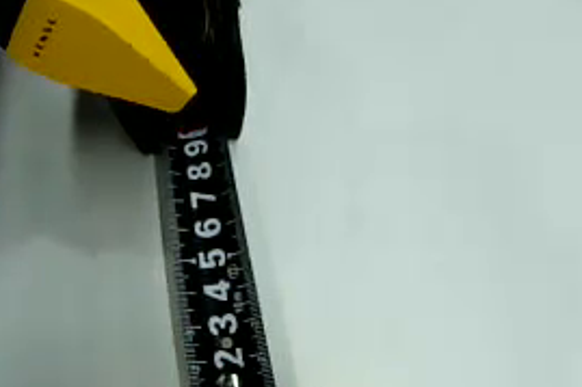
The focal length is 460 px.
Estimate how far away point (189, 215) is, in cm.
14.0
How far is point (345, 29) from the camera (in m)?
0.189
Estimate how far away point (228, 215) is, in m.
0.140
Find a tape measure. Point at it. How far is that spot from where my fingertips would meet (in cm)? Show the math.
Where the fingertips would meet: at (256, 383), depth: about 12.5 cm
Tape measure: at (215, 297), depth: about 12.1 cm
Forward = object depth - fingertip depth = 12.1 - 12.5 = -0.4 cm
Right of the fingertips: about -1.1 cm
Down from the fingertips: about -2.9 cm
Total distance = sqrt(forward^2 + right^2 + down^2) = sqrt((-0.4)^2 + (-1.1)^2 + (-2.9)^2) = 3.1 cm
